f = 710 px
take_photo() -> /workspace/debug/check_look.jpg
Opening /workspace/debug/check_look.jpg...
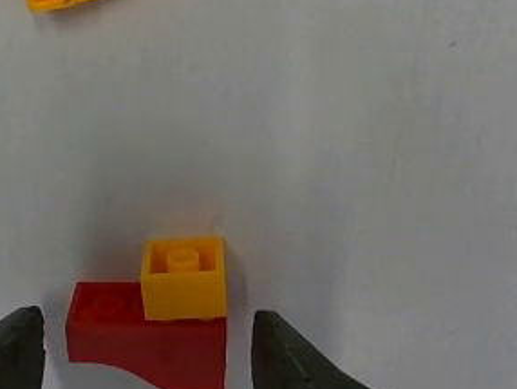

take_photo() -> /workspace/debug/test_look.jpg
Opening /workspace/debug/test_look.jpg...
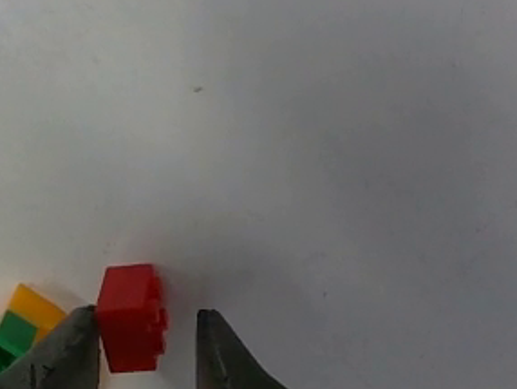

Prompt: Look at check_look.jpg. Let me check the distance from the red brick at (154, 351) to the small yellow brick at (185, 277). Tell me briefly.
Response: The distance is about 1.8 cm.

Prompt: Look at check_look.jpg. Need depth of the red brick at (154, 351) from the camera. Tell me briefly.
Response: The camera is 13.8 cm from the red brick at (154, 351).

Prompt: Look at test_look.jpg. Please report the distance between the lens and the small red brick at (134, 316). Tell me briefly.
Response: 13.5 cm from the camera.

